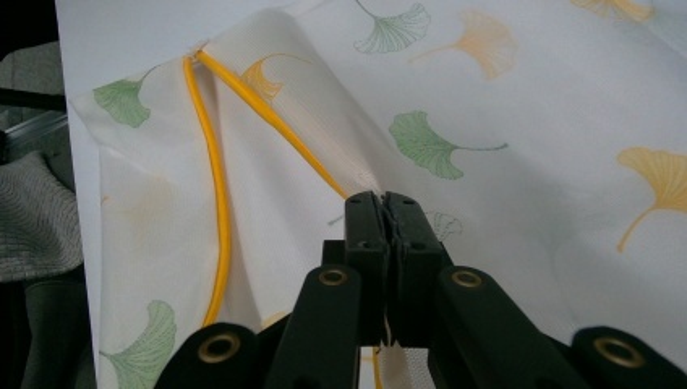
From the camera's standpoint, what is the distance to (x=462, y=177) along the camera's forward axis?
0.178 meters

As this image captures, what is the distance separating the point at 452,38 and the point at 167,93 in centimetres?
19.1

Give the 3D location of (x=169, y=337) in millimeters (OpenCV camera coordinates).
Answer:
(-86, 71, 173)

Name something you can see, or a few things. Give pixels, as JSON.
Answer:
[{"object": "white mesh bag", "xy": [525, 162]}]

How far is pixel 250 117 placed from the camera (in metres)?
0.219

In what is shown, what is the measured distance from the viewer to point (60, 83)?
1237 mm

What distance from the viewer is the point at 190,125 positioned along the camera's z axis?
22.5 cm

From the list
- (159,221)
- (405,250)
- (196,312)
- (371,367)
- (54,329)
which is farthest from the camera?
(54,329)

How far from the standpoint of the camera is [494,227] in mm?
165

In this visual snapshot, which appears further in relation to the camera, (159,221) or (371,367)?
(159,221)

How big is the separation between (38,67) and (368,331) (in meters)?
1.711

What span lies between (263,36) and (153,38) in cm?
9.5

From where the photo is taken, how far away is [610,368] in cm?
5.0

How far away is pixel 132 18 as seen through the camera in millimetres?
287

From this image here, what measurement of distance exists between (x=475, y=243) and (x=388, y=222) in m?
0.086

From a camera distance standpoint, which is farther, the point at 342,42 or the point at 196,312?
the point at 342,42

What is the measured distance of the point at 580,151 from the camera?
0.172 metres

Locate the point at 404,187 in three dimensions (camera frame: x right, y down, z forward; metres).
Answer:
(0.032, -0.004, 0.182)
